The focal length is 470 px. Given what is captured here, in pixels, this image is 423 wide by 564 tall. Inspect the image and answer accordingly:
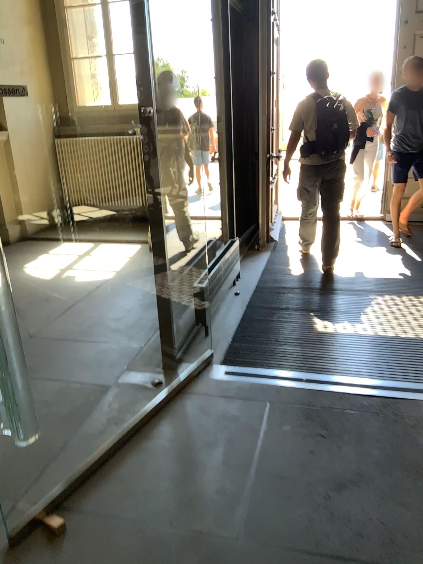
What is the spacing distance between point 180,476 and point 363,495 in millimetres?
725

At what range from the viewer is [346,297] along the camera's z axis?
3689 mm

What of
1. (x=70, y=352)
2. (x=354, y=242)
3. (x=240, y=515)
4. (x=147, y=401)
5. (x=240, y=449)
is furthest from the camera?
(x=354, y=242)

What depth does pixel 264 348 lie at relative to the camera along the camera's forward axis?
301 cm

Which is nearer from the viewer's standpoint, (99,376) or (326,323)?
(99,376)

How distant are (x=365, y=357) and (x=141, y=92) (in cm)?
195

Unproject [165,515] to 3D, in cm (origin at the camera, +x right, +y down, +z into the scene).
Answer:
(-17, 89, 176)

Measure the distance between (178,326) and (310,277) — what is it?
1430 millimetres

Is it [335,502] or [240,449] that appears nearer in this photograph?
[335,502]

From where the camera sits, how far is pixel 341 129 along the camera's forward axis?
3.91 m

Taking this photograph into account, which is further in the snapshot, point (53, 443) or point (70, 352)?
point (70, 352)

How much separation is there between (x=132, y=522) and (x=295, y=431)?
0.84 m

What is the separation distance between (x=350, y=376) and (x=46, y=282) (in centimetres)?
283

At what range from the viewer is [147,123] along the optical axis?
2320 mm

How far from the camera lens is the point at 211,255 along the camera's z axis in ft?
11.4

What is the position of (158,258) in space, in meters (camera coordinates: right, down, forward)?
(-0.28, -0.10, 2.57)

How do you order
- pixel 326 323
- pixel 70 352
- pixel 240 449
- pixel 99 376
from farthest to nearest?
pixel 326 323 → pixel 70 352 → pixel 99 376 → pixel 240 449

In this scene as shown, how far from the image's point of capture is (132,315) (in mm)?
3605

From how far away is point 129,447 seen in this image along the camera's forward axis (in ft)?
7.01

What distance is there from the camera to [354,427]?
2209 mm

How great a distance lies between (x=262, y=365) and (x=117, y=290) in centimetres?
173

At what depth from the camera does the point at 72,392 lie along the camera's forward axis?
8.61 feet

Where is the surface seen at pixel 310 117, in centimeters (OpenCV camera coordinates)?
(84, -134, 398)
